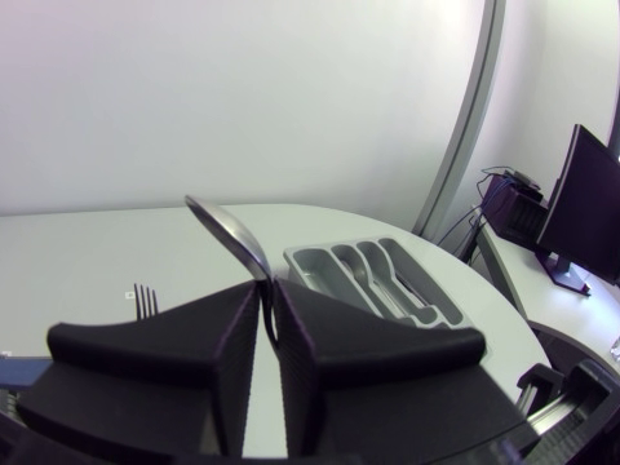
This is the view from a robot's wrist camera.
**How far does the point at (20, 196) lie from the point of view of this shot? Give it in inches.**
Roughly 15.9 inches.

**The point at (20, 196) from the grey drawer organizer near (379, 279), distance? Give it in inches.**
Roughly 32.2 inches.

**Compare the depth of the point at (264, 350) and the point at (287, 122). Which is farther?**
The point at (287, 122).

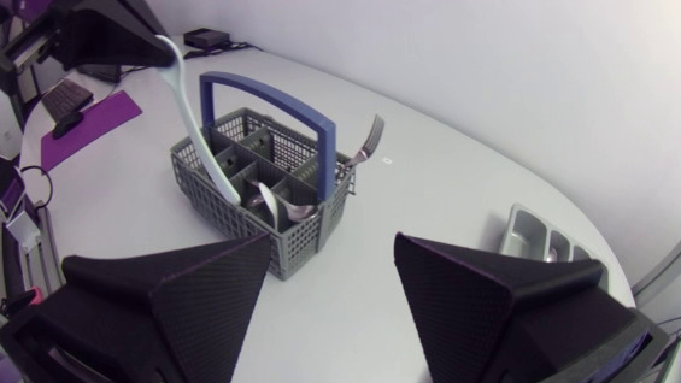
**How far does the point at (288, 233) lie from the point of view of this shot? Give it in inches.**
Roughly 10.6 inches.

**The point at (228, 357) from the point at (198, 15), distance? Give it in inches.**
Roughly 61.4 inches.

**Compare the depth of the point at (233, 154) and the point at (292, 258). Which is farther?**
The point at (233, 154).

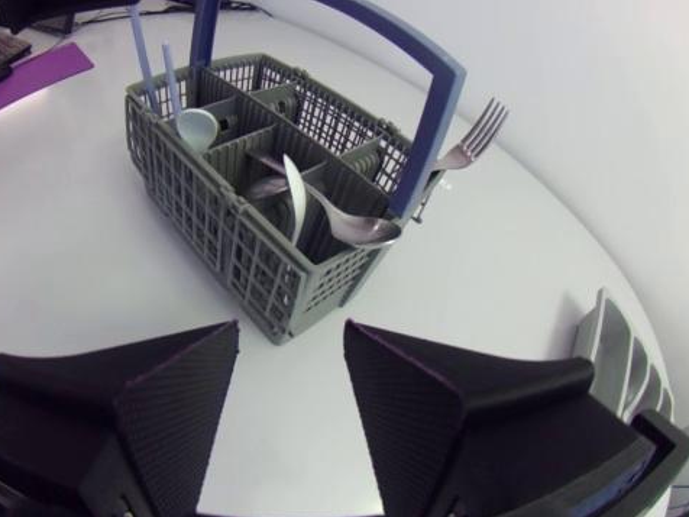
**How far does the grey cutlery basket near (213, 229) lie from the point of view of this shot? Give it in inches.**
Roughly 7.6 inches.

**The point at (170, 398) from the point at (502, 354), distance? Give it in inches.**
Roughly 12.8 inches.

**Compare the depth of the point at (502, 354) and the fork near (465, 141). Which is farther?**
The point at (502, 354).

